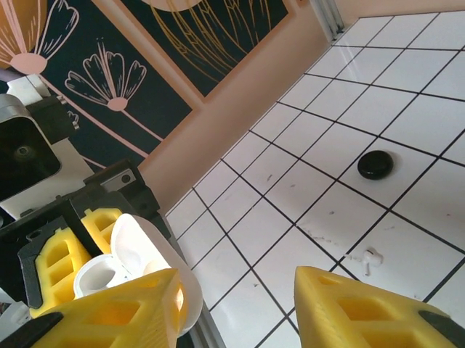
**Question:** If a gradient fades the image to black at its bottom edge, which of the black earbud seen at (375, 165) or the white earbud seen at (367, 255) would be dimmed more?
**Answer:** the white earbud

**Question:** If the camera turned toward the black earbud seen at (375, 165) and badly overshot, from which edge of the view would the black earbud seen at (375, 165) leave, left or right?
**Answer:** left

